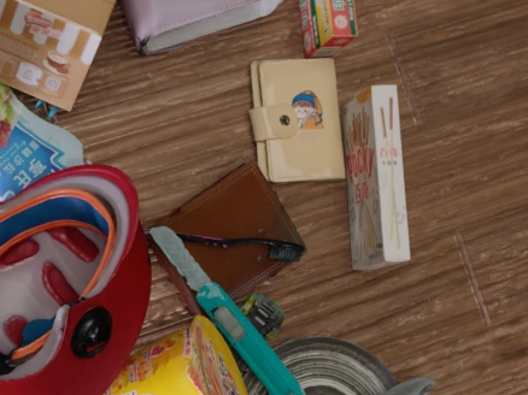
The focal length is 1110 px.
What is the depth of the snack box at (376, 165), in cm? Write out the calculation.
Edges: (369, 87), (382, 268)
Physical size ≈ 16.3 cm
Size in pixels = sqrt((382 - 369)^2 + (268 - 87)^2) = 181 px
Depth = focal length * physical size / size in pixels = 1110 * 16.3 / 181 = 100.0 cm
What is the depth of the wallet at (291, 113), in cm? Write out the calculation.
Edges: (297, 58), (297, 182)
Physical size ≈ 11.4 cm
Size in pixels = 182 - 58 = 124 px
Depth = focal length * physical size / size in pixels = 1110 * 11.4 / 124 = 102.0 cm
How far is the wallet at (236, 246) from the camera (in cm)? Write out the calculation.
Edges: (169, 280), (283, 205)
Physical size ≈ 12.1 cm
Size in pixels = sqrt((283 - 169)^2 + (280 - 205)^2) = 136 px
Depth = focal length * physical size / size in pixels = 1110 * 12.1 / 136 = 98.8 cm
